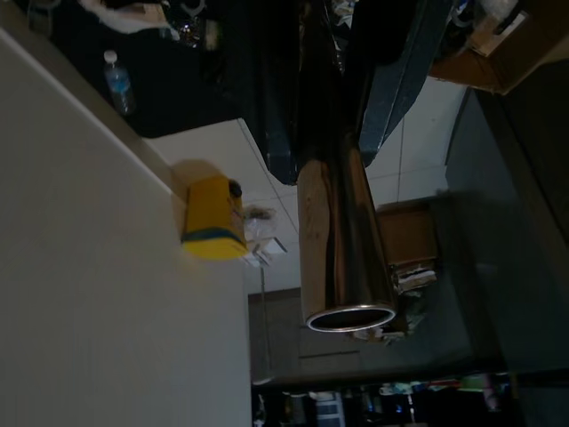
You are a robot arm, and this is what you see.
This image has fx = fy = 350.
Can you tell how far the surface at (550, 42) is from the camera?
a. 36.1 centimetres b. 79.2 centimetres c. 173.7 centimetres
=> b. 79.2 centimetres
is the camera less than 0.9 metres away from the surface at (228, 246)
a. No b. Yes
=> a. No
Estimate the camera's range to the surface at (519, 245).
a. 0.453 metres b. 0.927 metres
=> b. 0.927 metres
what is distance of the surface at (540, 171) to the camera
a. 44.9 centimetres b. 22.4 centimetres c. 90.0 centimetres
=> c. 90.0 centimetres
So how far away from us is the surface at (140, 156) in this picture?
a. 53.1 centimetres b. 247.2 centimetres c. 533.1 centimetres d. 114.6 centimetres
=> d. 114.6 centimetres
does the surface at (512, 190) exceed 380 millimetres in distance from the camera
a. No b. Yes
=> b. Yes
